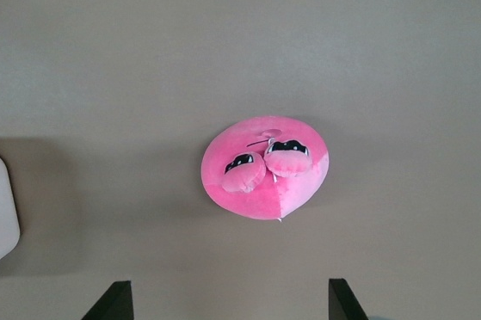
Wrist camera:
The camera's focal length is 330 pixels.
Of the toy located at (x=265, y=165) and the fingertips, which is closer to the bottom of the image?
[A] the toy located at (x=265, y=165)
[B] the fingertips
[B]
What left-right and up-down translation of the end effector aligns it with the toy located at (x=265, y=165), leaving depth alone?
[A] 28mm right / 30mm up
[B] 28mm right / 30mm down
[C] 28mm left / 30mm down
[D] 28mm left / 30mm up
[A]
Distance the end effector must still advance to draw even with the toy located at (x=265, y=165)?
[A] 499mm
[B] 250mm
[B]
